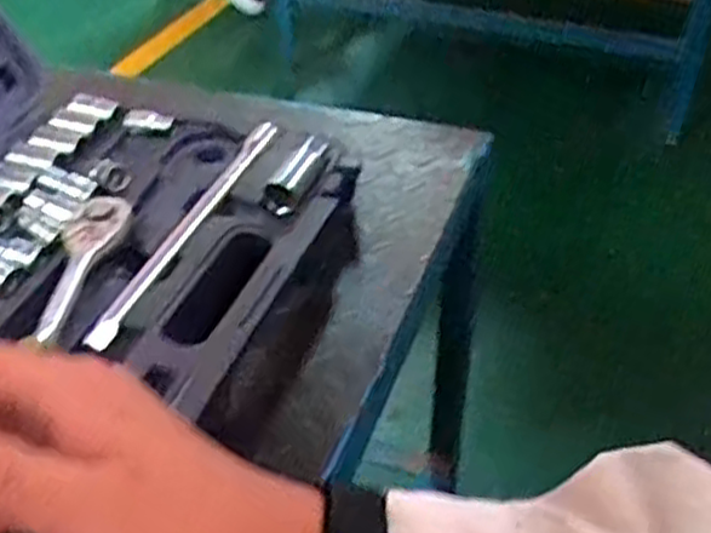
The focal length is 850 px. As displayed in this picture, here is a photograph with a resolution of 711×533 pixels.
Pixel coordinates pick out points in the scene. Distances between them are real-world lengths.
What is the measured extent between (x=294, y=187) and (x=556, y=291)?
290 mm

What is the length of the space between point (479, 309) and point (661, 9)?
99.2 cm

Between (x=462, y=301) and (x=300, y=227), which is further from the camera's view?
(x=462, y=301)

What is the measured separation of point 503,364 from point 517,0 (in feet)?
4.407

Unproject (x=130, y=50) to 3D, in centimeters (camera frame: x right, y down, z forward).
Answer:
(-56.4, -54.1, 212.6)

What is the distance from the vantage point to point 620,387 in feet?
2.688

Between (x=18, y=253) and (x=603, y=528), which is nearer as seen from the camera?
(x=603, y=528)

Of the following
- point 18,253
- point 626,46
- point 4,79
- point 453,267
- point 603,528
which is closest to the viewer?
point 603,528

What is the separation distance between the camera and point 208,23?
2047mm

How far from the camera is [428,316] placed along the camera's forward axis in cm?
83.6

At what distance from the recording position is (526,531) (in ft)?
0.986

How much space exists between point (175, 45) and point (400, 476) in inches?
58.33

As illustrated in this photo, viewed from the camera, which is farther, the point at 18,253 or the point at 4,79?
the point at 4,79

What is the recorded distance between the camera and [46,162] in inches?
23.68

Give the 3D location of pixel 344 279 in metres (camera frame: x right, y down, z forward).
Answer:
(-0.007, 0.009, 0.572)

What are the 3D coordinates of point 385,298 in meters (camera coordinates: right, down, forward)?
(0.020, 0.021, 0.566)

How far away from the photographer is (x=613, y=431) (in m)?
0.866

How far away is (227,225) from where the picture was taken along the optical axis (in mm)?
560

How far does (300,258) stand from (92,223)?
5.23 inches

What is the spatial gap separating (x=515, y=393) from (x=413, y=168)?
0.316m

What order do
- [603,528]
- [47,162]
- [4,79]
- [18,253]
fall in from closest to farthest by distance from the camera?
1. [603,528]
2. [18,253]
3. [47,162]
4. [4,79]

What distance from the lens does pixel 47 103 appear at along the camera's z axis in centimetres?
66.9

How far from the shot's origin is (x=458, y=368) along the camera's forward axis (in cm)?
87.2
